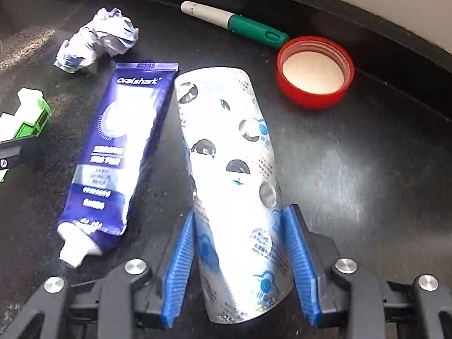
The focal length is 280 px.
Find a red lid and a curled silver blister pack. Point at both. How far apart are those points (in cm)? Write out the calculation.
Red lid: pixel (315, 71), depth ≈ 17.3 cm
Curled silver blister pack: pixel (235, 176), depth ≈ 10.9 cm
Difference in the image plane ≈ 7.9 cm
Depth difference = 17.3 - 10.9 = 6.4 cm
Distance = √(difference in the image plane² + depth difference²) = √(7.9² + 6.4²) = 10.2 cm
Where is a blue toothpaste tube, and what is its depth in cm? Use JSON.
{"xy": [117, 148], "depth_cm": 16.1}
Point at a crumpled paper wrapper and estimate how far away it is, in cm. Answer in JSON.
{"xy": [99, 39], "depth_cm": 18.5}
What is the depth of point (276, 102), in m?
0.18
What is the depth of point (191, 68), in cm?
19.6
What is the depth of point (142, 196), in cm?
16.1
